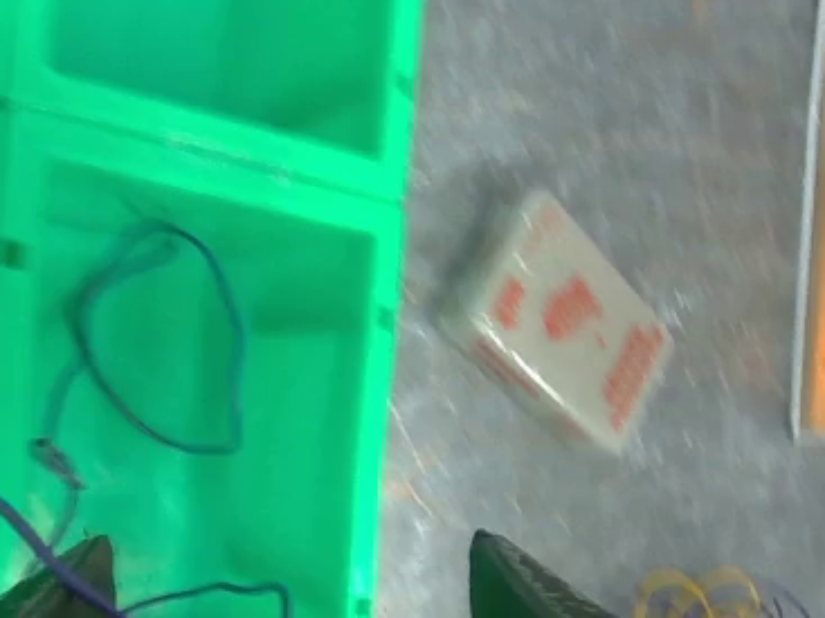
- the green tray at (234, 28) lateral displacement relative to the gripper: 2 centimetres left.
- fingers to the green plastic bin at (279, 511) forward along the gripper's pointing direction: 9 centimetres.
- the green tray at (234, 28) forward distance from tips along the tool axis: 24 centimetres.
